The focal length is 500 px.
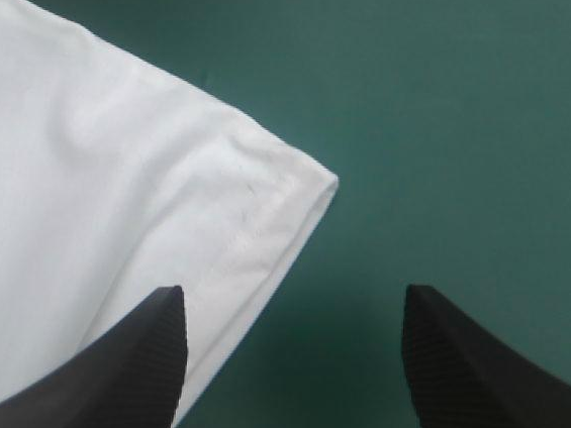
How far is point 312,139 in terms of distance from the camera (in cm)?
22.6

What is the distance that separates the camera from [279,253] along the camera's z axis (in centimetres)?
21.4

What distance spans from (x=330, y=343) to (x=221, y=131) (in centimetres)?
10.3

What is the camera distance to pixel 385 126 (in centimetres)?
22.6

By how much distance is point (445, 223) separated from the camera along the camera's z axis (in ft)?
0.706

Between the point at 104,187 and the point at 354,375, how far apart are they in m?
0.130

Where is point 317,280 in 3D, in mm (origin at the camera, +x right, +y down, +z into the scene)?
(14, 28, 213)

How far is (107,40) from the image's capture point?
0.798 ft

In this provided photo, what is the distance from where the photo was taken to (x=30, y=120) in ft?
0.753

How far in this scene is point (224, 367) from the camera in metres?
0.207

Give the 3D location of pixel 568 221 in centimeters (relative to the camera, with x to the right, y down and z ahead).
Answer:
(11.9, 0.3, 21.3)

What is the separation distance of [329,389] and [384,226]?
7.0 cm

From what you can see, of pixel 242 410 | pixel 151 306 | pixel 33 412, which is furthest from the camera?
pixel 242 410

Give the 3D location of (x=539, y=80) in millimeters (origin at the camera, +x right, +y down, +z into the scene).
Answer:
(115, -61, 226)

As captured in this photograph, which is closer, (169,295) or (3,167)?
(169,295)

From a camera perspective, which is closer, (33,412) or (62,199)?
(33,412)

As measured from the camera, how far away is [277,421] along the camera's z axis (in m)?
0.202

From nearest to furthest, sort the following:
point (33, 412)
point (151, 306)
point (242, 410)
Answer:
point (33, 412), point (151, 306), point (242, 410)

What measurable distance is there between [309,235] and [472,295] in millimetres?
71

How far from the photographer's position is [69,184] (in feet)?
0.721

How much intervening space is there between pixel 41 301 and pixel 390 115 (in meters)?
0.170

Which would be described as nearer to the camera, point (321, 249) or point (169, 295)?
point (169, 295)

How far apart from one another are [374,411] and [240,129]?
13.0 cm
